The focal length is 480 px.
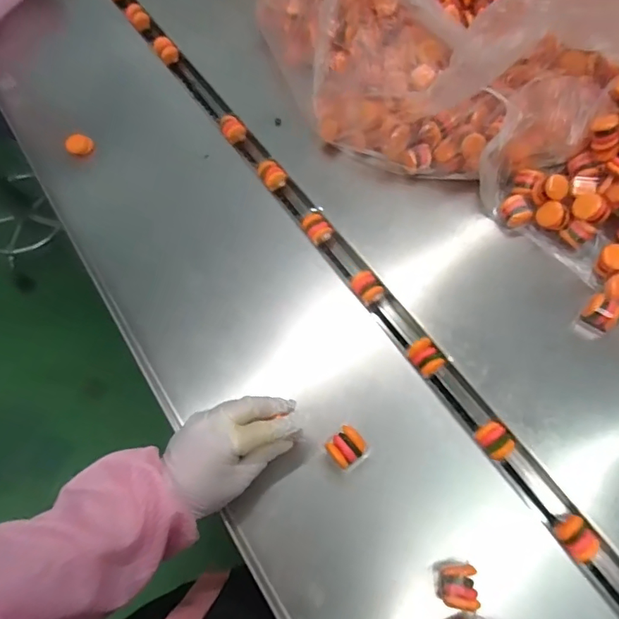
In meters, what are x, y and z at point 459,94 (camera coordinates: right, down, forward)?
(0.164, -0.236, 0.527)

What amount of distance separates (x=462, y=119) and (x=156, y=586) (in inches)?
26.28

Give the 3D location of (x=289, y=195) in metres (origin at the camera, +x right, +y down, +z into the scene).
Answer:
(-0.027, -0.151, 0.639)

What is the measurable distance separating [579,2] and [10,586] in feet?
2.182

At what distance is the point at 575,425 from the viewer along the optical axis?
0.523 metres

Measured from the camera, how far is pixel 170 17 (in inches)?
33.87

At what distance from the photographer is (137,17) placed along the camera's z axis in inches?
28.97

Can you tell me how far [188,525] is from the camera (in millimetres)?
394

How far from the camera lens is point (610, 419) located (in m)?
0.510

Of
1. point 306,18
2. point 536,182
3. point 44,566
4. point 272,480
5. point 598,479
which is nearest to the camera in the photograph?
point 44,566

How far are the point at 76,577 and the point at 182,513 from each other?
8.3cm

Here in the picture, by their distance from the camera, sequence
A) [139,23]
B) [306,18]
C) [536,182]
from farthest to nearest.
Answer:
[139,23]
[306,18]
[536,182]

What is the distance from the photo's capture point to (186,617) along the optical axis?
1.428ft

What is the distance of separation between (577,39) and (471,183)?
0.172 metres

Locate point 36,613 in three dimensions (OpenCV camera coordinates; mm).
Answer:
(-189, 211, 333)

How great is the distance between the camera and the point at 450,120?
0.566 meters

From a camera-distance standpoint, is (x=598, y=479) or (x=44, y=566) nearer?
(x=44, y=566)

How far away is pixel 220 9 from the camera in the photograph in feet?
2.861

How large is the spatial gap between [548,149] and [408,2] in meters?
0.233

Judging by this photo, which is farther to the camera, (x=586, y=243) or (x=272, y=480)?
(x=586, y=243)

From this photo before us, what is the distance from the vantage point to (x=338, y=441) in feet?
1.472

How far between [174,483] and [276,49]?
23.69 inches

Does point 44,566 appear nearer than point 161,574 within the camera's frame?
Yes
